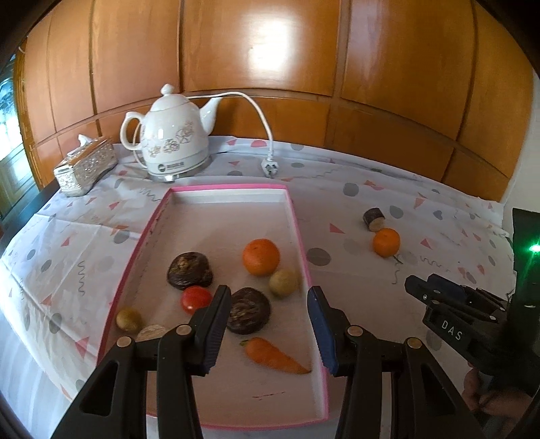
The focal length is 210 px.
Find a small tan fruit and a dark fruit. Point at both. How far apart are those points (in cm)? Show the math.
Small tan fruit: pixel (284, 281), depth ~ 19.2 cm
Dark fruit: pixel (190, 268), depth ~ 19.1 cm
Offset across the image ~ 9.2 cm
Depth offset = 19.2 - 19.1 = 0.1 cm
Total distance = sqrt(offset across the image**2 + depth offset**2) = sqrt(9.2**2 + 0.1**2) = 9.2 cm
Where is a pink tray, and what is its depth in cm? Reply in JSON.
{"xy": [214, 220], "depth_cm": 28.4}
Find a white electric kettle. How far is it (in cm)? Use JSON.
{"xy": [175, 130], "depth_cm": 31.9}
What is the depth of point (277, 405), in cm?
12.3
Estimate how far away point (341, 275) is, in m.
0.229
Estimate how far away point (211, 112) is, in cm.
35.4
